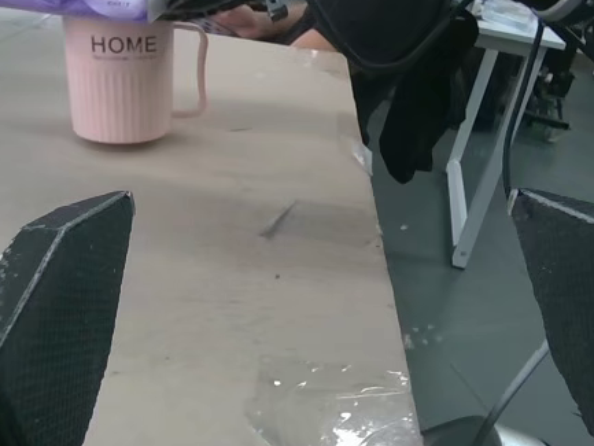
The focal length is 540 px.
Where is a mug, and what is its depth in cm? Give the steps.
Position in the image: (120, 63)
Edges: (133, 143), (135, 24)
Size in pixels = √((135 − 133)² + (143 − 24)²) = 119 px
True size ≈ 8.6 cm
Depth = focal length × true size ÷ size in pixels = 540 × 8.6 ÷ 119 = 39.0 cm
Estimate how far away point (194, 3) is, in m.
0.348
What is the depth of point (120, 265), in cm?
9.5
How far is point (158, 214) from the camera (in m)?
0.334
